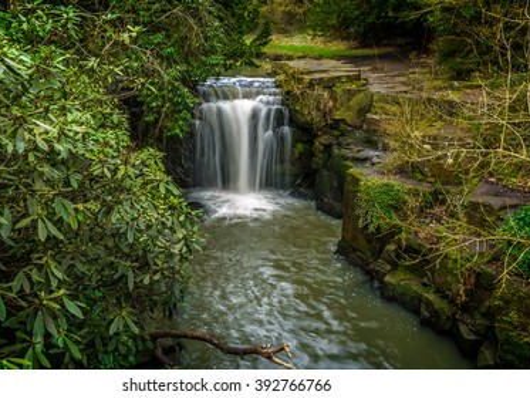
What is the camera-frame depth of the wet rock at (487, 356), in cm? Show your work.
Edges: (486, 340), (486, 369)
True span parallel to the image plane ≈ 32.3 cm
Span in the image = 369 - 340 = 29 px
Focal length ≈ 470 px
Depth = focal length × true span / span in the image = 470 × 32.3 / 29 = 523.5 cm
